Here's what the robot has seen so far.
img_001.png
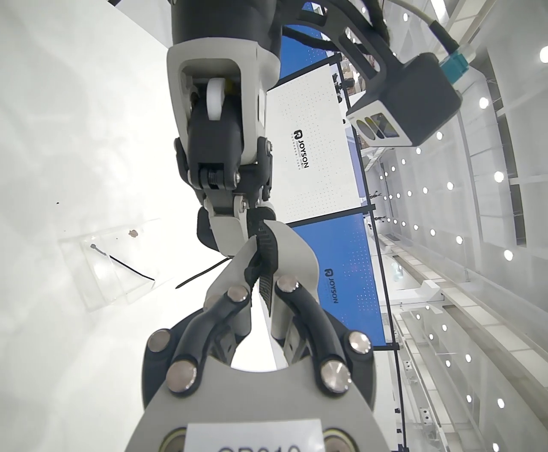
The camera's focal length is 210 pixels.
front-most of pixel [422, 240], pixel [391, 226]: Pixel [422, 240].
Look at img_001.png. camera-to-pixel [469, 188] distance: 3.57 metres.
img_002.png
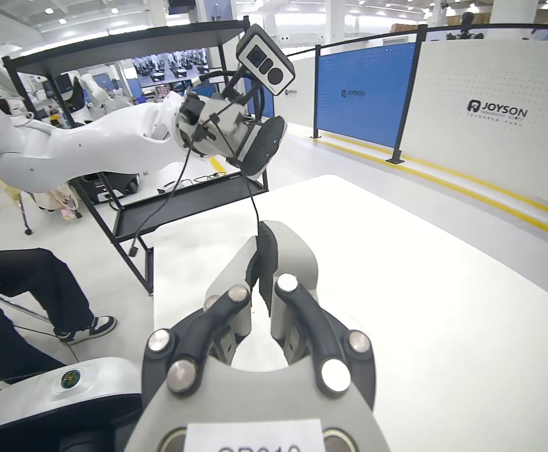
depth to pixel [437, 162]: 1.65 metres.
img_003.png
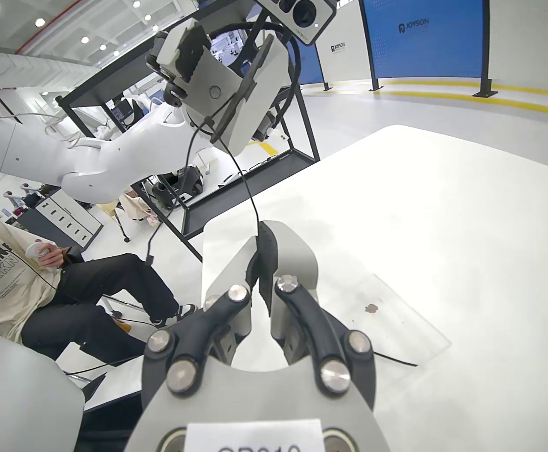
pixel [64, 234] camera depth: 2.25 metres.
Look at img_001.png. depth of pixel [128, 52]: 0.36 metres.
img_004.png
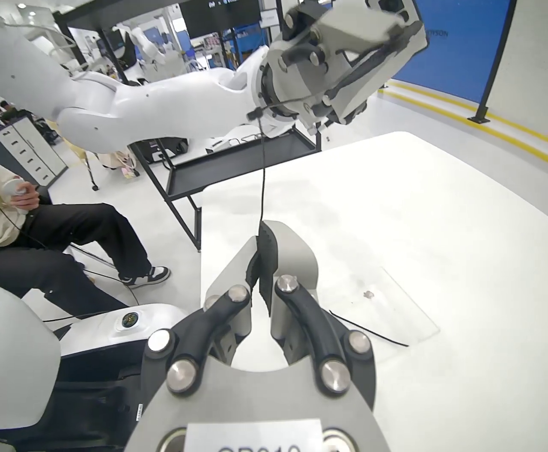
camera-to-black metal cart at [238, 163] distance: 0.93 metres.
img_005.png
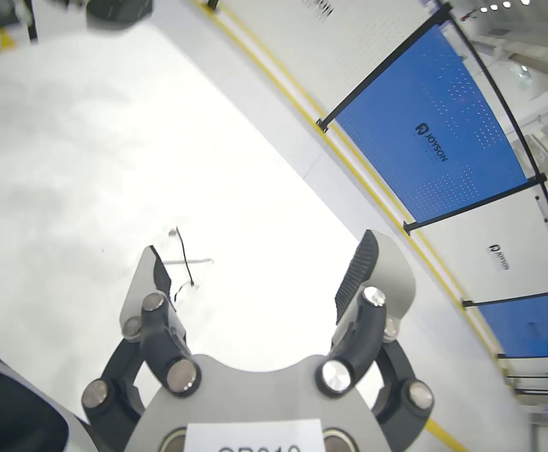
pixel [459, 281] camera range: 2.53 metres.
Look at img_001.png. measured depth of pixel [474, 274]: 3.62 metres.
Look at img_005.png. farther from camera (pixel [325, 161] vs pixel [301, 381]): Pixel [325, 161].
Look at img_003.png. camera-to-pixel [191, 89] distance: 0.15 metres.
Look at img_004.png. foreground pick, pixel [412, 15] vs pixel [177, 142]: Pixel [412, 15].
